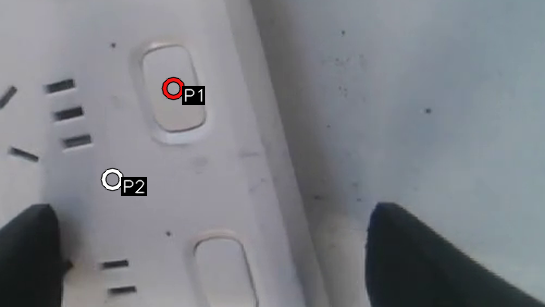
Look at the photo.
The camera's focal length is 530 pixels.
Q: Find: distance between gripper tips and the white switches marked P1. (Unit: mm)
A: 36 millimeters
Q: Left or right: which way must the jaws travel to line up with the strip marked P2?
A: left
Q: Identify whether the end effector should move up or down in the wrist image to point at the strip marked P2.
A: up
